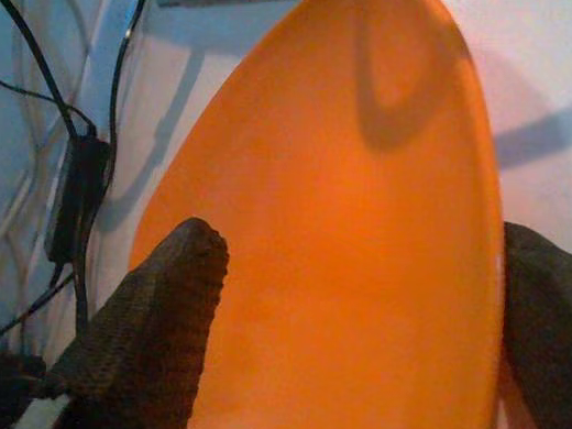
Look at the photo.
**I want the depth gap: how far behind the surface at (x=227, y=81) is the surface at (x=177, y=64)?**
3.9 inches

**What is the distance between the camera and the surface at (x=138, y=400)?**
2.6 inches

**What depth would a depth sensor at the camera report for the surface at (x=380, y=228)?**
5.1 inches

**Is the surface at (x=567, y=363) less than 1 inch out from the lens? Reply YES or NO.**
NO

**How far off is the surface at (x=209, y=56) from whoever took this picture?**
10.7 inches

**What is the depth value of the surface at (x=245, y=78)?**
8.1 inches

**If you stretched a string from the surface at (x=177, y=64) straight to the surface at (x=567, y=363), how long would it be?**
11.9 inches

